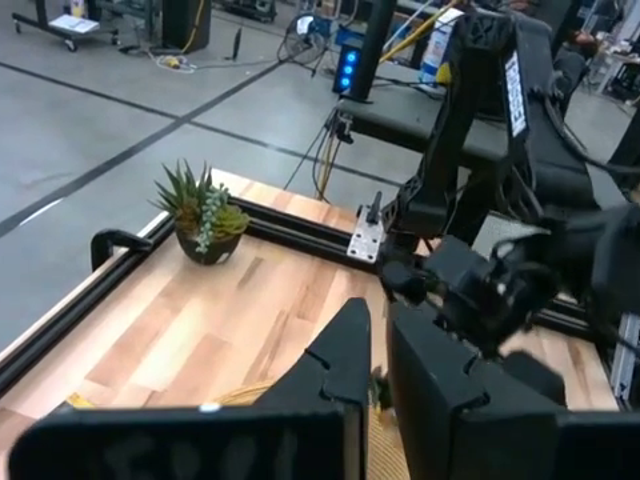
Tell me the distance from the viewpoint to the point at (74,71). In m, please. 3.4 m
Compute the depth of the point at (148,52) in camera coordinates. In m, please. 4.1 m
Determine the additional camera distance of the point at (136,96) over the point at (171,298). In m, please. 2.7 m
